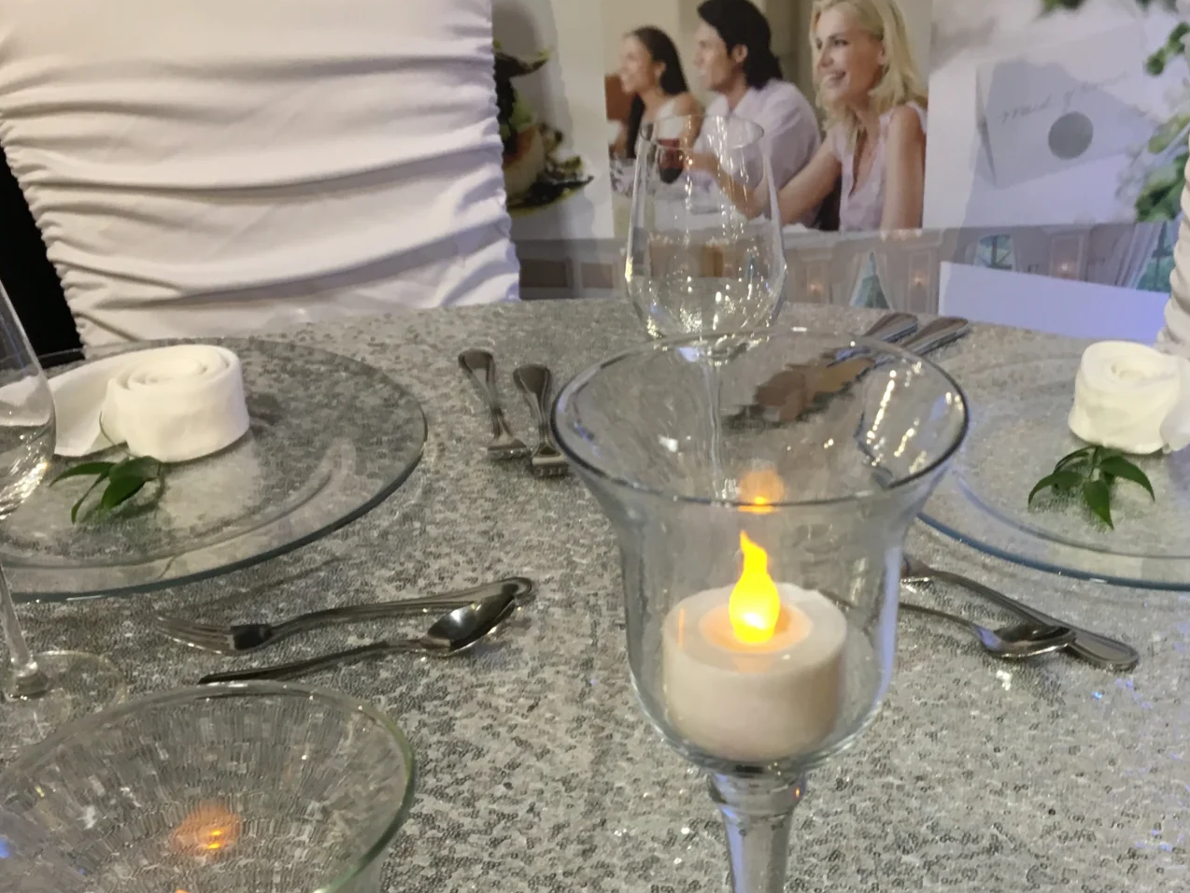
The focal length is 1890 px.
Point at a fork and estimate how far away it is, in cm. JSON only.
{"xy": [318, 620], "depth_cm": 81.4}
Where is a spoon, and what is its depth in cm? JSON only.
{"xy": [430, 643], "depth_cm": 80.1}
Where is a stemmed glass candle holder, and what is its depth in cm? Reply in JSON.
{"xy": [761, 564], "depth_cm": 51.2}
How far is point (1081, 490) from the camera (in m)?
0.876
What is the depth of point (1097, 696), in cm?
78.5
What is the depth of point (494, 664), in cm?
80.3
